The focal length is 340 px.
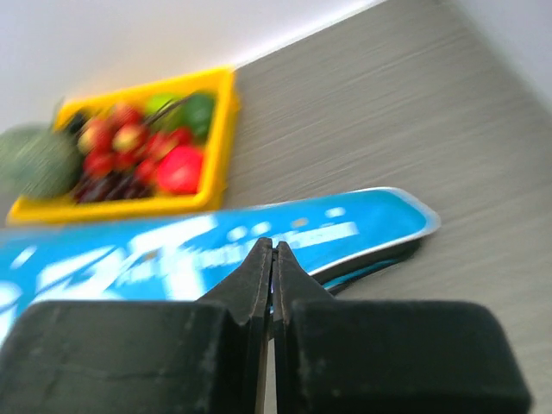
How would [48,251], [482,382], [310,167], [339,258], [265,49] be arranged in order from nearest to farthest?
[482,382], [339,258], [48,251], [310,167], [265,49]

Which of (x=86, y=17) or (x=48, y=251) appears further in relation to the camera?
(x=86, y=17)

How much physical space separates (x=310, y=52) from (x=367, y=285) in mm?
406

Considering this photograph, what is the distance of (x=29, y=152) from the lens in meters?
0.47

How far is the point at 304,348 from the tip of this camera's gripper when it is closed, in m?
0.12

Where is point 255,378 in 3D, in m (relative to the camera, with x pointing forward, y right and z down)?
(0.064, -0.004, 0.033)

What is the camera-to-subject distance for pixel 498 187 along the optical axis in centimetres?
37.5

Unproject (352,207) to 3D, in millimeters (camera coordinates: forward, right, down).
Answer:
(348, 77, 1)

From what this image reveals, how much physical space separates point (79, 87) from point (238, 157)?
1.154 ft

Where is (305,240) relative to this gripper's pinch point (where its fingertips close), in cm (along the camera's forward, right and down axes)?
(17.7, 3.0, 1.4)

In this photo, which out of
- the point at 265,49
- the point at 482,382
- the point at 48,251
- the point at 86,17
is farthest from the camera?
the point at 265,49

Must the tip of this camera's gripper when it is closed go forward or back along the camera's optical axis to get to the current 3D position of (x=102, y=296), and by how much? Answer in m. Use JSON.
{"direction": "forward", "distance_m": 0.150}

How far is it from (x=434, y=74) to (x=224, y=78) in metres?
0.30

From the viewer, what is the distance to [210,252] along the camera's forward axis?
1.052 feet

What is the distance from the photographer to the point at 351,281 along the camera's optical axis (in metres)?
0.35

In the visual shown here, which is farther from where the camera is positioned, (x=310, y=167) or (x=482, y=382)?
(x=310, y=167)

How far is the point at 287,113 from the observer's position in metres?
0.53

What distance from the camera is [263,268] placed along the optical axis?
107 mm

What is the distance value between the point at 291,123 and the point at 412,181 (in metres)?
0.20

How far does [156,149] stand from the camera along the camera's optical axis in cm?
47.6

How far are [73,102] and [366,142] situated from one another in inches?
21.67

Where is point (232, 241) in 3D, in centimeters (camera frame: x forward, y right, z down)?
(32.8, -4.4, 3.3)

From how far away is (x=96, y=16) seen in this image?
52.6cm

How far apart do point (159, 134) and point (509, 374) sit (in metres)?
0.50

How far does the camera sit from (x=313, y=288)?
9.1cm

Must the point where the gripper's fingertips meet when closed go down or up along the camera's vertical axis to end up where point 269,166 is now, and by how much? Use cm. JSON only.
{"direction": "up", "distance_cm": 7.7}

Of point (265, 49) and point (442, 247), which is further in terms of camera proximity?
point (265, 49)
